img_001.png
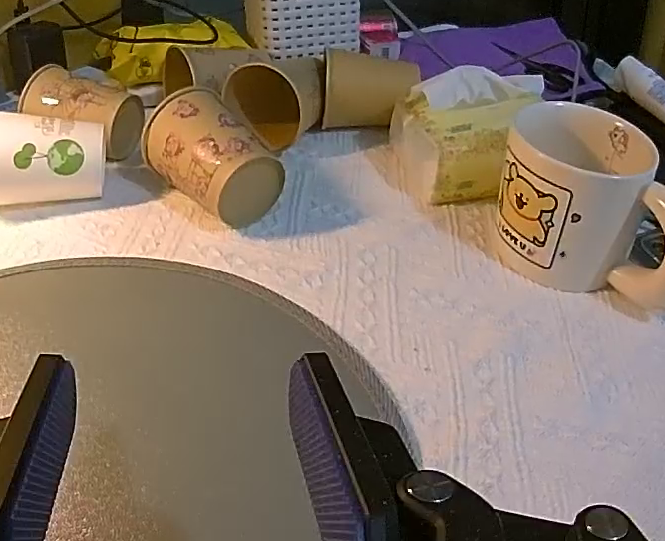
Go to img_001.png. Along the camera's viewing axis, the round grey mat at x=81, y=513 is 218 mm out.
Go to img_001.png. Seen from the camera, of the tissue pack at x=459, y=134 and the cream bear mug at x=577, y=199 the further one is the tissue pack.
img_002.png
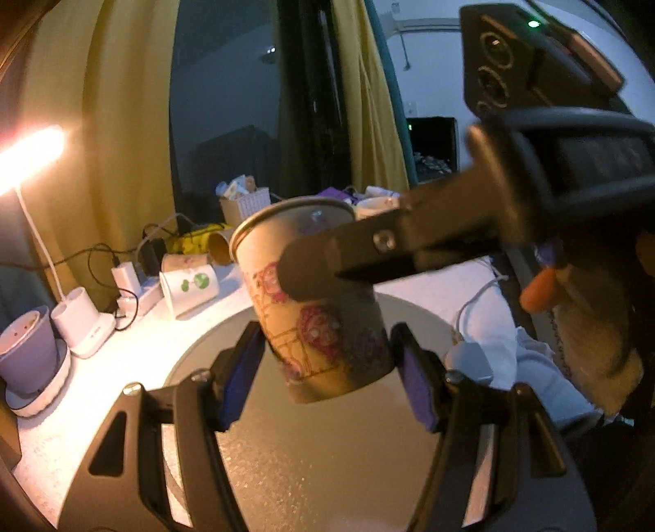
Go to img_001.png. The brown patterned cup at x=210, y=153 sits 365 mm from the camera.
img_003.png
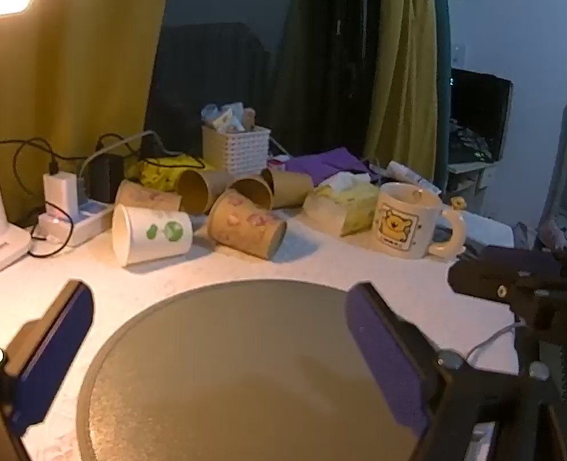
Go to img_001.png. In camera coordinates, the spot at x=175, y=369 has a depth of 287 mm.
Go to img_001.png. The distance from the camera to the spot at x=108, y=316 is 311 mm.
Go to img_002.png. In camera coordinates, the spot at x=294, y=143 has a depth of 1149 mm.
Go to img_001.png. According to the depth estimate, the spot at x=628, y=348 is 318 mm from the camera.
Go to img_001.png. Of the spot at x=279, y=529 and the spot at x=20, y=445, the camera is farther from the spot at x=279, y=529.
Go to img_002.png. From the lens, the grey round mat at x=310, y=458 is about 138 mm away.
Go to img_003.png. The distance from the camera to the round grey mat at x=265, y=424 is 221 mm.
